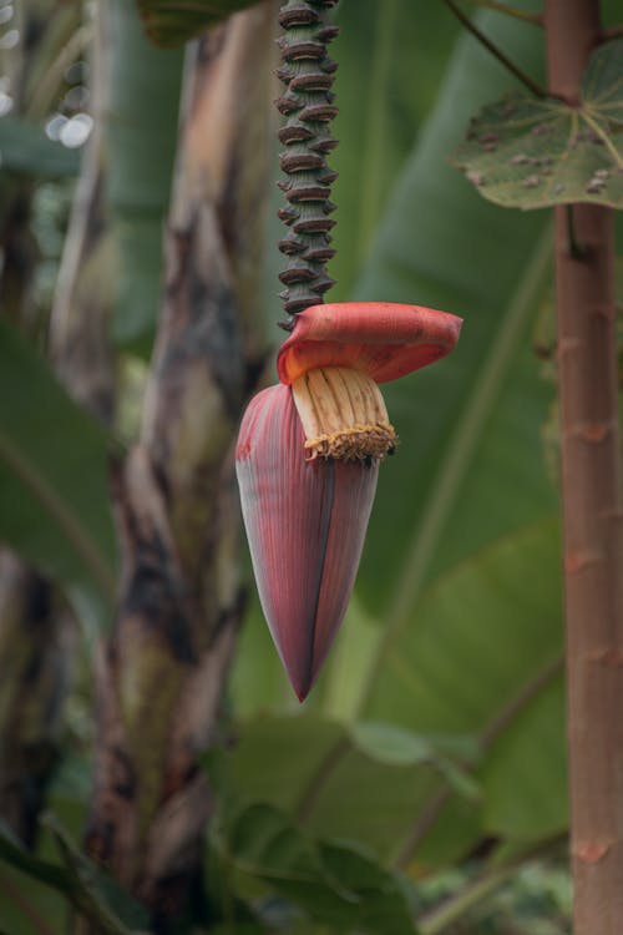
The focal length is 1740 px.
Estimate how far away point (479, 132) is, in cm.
130.1
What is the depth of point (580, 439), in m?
1.355
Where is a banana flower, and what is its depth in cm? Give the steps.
Location: (325, 463)
Edge pixels: (299, 698), (366, 302)
Size in pixels = √((366 − 299)² + (698 − 302)²) = 402 px
True size ≈ 25.0 cm
Distance from the camera = focal length × true size / size in pixels = 1740 × 25.0 / 402 = 108.2 cm
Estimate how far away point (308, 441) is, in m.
1.074
